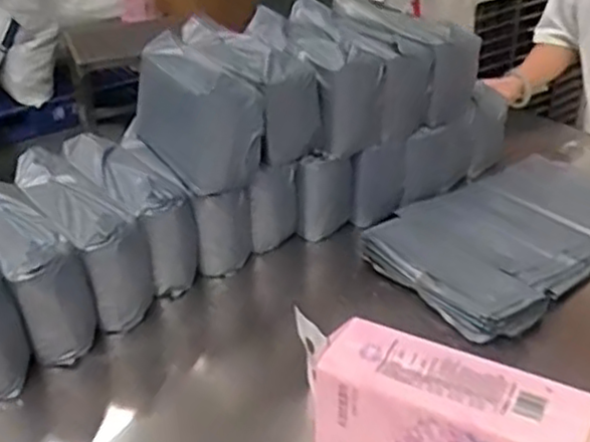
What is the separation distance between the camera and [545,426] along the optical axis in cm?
64.9

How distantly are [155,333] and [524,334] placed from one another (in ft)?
1.584

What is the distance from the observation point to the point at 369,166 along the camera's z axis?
1.163 metres

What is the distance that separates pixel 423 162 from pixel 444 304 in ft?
1.105

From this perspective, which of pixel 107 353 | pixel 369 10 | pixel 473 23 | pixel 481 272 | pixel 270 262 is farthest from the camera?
pixel 473 23

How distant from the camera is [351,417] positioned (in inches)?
28.48

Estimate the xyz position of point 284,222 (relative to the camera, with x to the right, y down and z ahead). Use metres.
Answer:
(-0.016, 0.002, 1.134)

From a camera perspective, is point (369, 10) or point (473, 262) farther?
point (369, 10)

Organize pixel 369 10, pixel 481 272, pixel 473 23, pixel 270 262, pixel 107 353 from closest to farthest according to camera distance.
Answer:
pixel 107 353 → pixel 481 272 → pixel 270 262 → pixel 369 10 → pixel 473 23

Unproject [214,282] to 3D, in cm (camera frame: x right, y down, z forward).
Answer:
(-11.6, 8.9, 106.2)

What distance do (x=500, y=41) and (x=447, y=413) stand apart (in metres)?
1.368

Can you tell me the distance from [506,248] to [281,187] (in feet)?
1.118

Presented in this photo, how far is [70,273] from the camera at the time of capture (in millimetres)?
861

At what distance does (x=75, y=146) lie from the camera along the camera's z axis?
1124 millimetres

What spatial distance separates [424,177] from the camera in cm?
125.5

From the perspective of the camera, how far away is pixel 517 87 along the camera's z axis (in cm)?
140.8

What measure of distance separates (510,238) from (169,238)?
51.0 centimetres

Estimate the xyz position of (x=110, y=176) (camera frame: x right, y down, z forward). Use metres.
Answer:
(-0.277, -0.067, 1.094)

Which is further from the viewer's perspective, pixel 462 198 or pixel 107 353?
pixel 462 198

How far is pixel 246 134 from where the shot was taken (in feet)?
3.324

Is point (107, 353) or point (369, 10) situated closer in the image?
point (107, 353)

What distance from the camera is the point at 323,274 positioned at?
3.858 feet

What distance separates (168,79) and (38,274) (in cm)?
37.1
